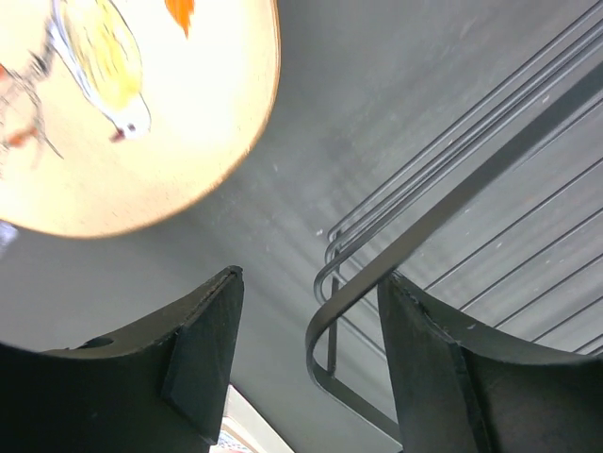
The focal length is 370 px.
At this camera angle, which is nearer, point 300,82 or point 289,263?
point 300,82

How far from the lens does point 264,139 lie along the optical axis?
0.675 ft

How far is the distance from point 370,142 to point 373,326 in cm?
13.4

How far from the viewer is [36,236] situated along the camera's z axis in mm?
225

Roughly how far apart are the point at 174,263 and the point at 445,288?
0.604ft

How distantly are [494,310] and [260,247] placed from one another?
0.577 feet

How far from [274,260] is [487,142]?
0.147m

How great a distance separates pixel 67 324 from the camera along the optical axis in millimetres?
256

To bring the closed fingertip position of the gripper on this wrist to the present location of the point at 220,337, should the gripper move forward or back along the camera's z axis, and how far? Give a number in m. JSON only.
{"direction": "back", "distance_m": 0.035}

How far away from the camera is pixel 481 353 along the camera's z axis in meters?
0.064

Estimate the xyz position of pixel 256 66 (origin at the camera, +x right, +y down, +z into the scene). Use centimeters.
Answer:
(-2.3, -7.4, 17.0)

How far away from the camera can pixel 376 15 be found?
18.1 centimetres

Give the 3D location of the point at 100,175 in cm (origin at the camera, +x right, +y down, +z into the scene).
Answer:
(-11.1, -2.8, 19.6)

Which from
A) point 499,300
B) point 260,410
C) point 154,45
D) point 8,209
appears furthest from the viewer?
point 260,410

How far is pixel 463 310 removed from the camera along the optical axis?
10.42 inches

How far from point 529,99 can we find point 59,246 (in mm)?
292

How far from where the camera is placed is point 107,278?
24.1cm

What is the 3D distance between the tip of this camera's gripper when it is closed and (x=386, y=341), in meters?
0.039

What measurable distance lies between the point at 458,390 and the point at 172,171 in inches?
6.69

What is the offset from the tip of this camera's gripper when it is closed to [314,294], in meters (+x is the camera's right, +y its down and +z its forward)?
(0.004, 0.027, 0.103)

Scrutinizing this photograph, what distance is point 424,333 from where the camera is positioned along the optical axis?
87mm

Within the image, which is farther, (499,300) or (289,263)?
(499,300)

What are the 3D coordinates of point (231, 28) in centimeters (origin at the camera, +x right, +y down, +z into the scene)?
(-3.4, -9.0, 16.7)

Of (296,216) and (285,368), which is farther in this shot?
(285,368)

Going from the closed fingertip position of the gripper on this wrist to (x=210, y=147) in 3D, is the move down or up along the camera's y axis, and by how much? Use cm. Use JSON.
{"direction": "up", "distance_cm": 5.9}

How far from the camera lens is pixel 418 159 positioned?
0.215m

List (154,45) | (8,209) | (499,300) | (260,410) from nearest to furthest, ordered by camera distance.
(154,45) < (8,209) < (499,300) < (260,410)
